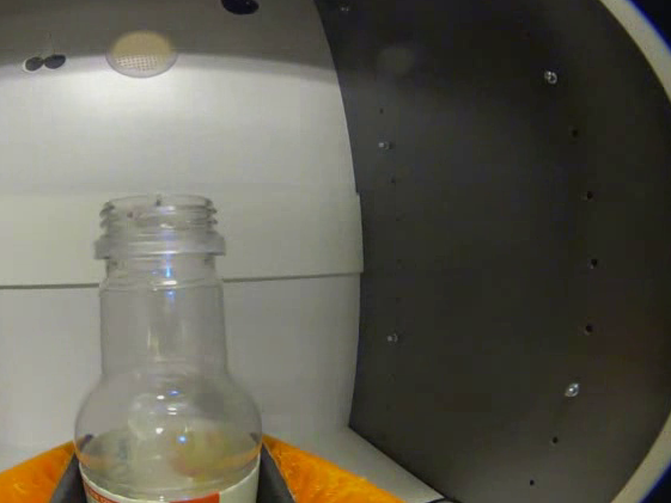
(1) Looking at this photo, what's the depth of the white back panel @ (150, 137)?
Solution: 0.240 m
(2) What's the depth of the surface at (261, 143) in this frame?
Solution: 0.277 m
(3) What's the depth to the surface at (397, 324)?
Solution: 0.275 m
(4) How far away does the surface at (142, 468) sit from the point where this was shot?
Solution: 0.073 m
